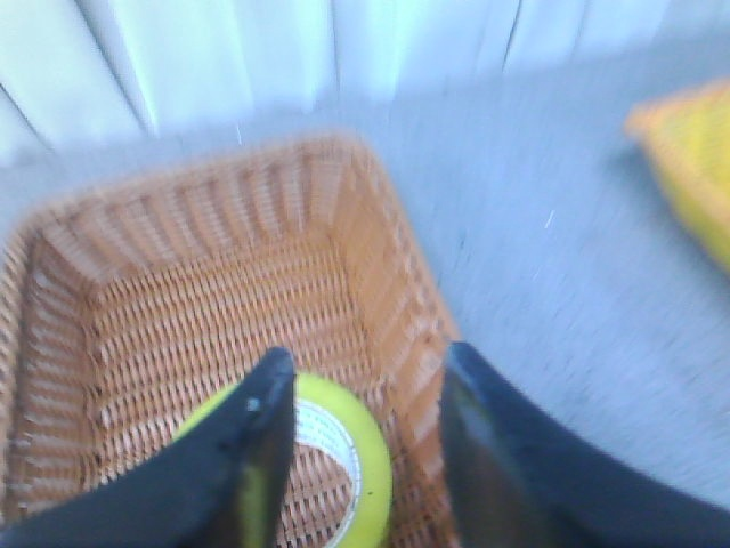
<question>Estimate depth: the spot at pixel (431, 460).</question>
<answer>roughly 11.9 inches</answer>
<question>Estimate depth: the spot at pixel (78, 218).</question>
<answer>roughly 14.9 inches</answer>
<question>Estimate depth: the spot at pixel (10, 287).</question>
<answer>roughly 13.1 inches</answer>
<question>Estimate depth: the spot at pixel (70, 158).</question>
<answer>roughly 19.6 inches</answer>
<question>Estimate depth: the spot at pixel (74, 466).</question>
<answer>roughly 12.2 inches</answer>
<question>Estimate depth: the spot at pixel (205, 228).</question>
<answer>roughly 16.0 inches</answer>
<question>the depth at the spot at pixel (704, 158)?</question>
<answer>roughly 16.9 inches</answer>
